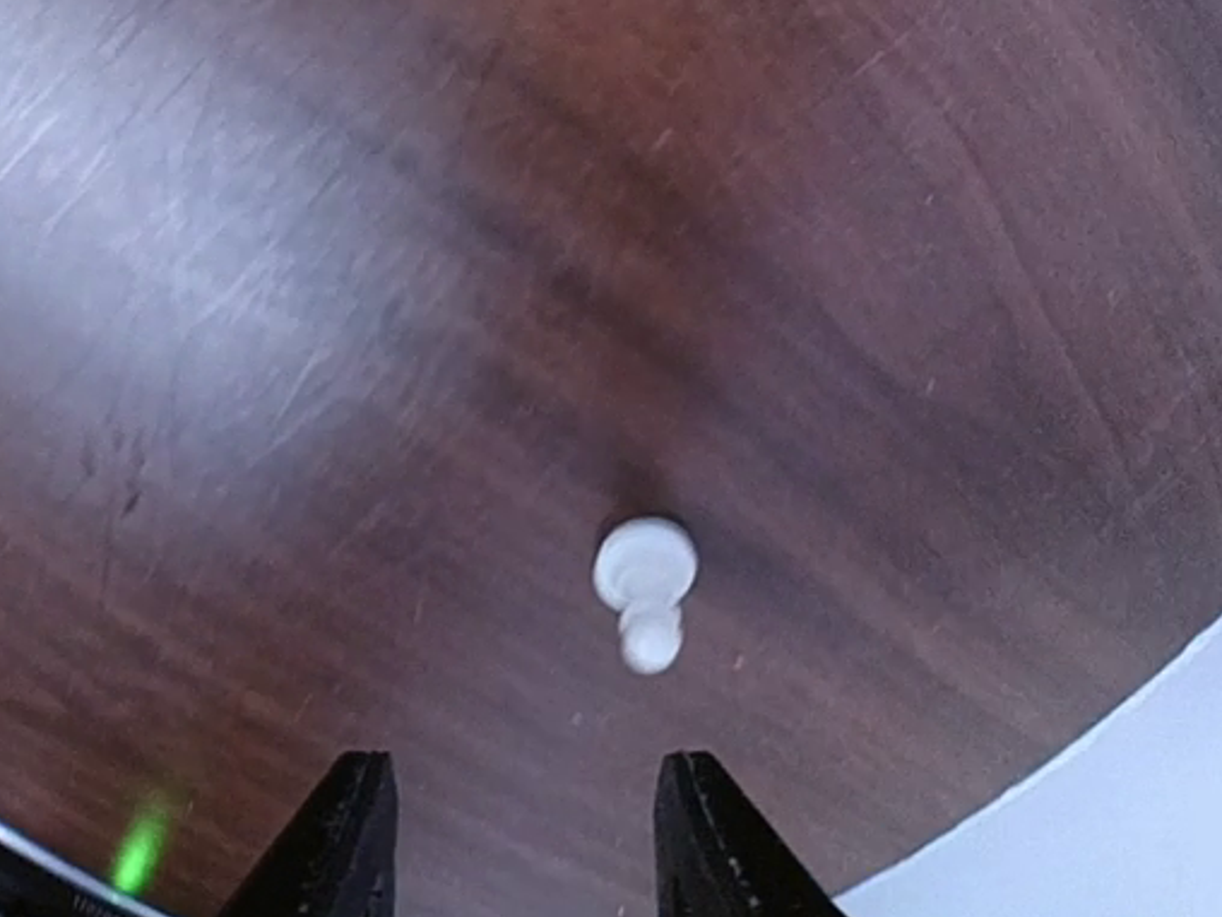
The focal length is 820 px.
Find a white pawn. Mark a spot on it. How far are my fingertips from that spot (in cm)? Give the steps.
Where the fingertips would meet: at (524, 799), depth: about 9.2 cm
White pawn: at (648, 559), depth: about 12.4 cm
Ahead = object depth - fingertip depth = 12.4 - 9.2 = 3.2 cm
Right of the fingertips: about 2.0 cm
Down from the fingertips: about -2.4 cm
Distance = sqrt(ahead^2 + right^2 + down^2) = sqrt(3.2^2 + 2.0^2 + (-2.4)^2) = 4.5 cm
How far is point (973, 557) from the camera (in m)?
0.127
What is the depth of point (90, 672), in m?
0.153
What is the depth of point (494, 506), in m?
0.127
